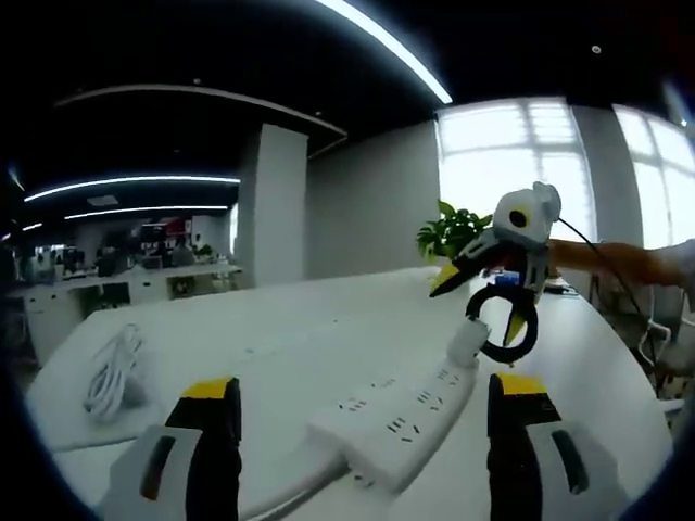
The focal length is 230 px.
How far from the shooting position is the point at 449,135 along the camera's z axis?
86.29 inches

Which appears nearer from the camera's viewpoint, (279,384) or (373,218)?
(279,384)

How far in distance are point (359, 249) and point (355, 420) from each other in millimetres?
2969

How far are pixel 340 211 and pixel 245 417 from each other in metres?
3.262

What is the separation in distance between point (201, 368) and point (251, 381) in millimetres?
89

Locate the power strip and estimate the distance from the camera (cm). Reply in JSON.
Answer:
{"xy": [402, 418], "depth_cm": 15.4}

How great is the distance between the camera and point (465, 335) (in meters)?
0.227

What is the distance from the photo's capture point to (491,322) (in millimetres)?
436

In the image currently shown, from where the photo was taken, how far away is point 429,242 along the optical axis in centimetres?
100.0

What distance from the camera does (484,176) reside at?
2018mm

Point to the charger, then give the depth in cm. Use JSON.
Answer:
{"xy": [469, 339], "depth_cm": 22.3}

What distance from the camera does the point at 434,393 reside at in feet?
0.608

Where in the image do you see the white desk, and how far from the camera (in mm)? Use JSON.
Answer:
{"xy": [326, 326], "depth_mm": 459}

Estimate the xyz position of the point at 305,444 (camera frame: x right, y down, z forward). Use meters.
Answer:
(-0.041, 0.132, 0.140)

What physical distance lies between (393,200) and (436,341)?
8.312 feet

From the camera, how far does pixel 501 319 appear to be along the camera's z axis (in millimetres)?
452

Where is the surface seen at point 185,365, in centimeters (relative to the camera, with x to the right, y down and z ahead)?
(-25.5, 13.4, 24.8)

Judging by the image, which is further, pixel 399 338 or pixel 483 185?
pixel 483 185

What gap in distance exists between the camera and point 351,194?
3.097 metres

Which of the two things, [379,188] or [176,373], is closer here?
[176,373]
